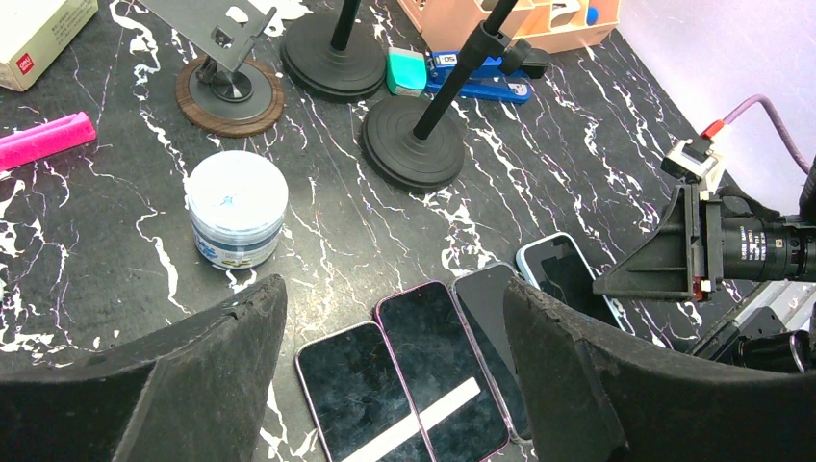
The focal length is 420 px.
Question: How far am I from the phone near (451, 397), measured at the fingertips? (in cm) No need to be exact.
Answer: Measured from the fingertips, the phone near (451, 397) is 22 cm away.

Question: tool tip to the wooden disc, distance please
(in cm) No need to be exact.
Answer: The distance separating the wooden disc from the fingertips is 28 cm.

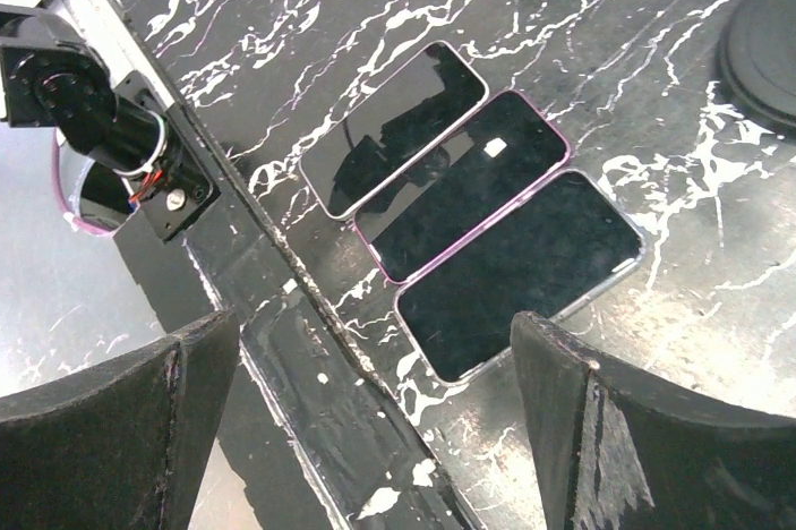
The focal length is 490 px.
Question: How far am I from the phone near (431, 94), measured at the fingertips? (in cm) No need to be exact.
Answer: Measured from the fingertips, the phone near (431, 94) is 26 cm away.

